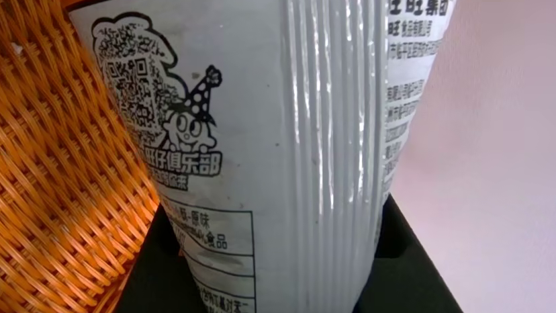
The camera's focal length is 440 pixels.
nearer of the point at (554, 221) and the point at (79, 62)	The point at (79, 62).
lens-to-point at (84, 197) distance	7.9 in.
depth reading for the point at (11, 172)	6.6 in.
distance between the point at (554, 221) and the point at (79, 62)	12.7 in.
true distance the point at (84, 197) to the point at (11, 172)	1.6 in.
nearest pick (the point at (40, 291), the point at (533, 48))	The point at (40, 291).
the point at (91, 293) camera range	8.4 in.
